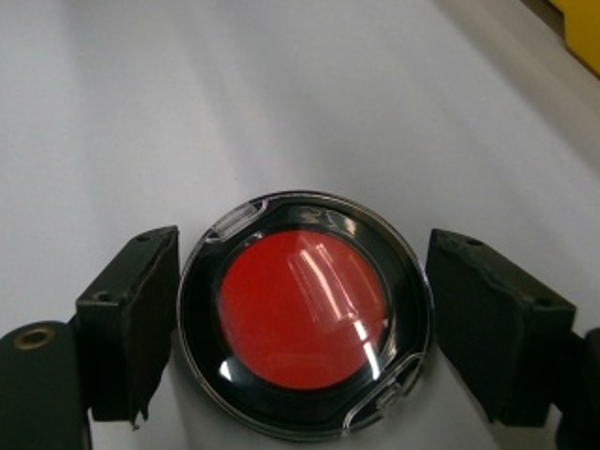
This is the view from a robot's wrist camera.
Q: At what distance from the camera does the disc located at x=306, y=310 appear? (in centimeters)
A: 10.0 cm.
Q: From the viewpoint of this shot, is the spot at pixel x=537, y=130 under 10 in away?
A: Yes.
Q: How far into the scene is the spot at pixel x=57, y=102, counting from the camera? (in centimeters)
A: 13.5 cm.
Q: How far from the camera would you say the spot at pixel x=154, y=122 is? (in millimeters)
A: 133 mm.
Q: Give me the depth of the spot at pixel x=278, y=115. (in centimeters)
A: 13.8 cm.
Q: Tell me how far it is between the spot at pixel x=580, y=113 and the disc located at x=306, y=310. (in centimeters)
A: 11.9 cm.
